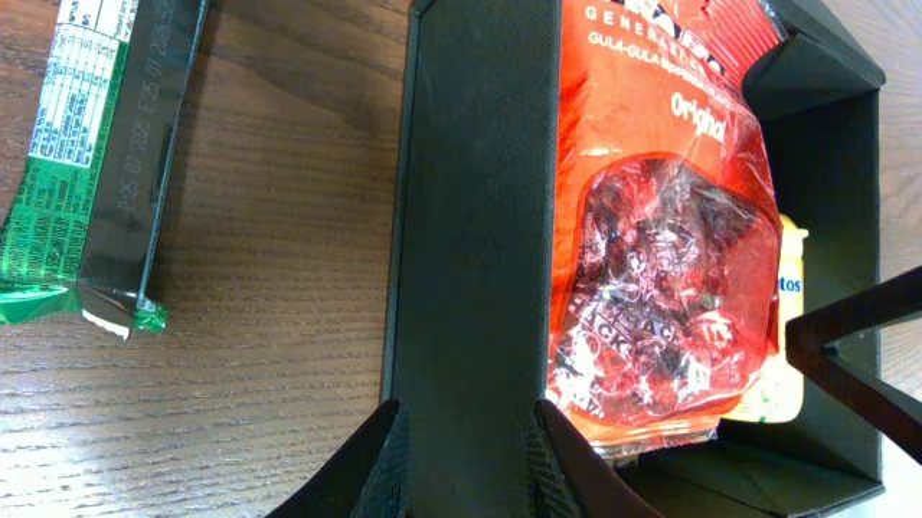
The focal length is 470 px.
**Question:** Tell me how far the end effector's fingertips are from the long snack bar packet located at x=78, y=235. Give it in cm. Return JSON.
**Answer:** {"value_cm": 10.0}

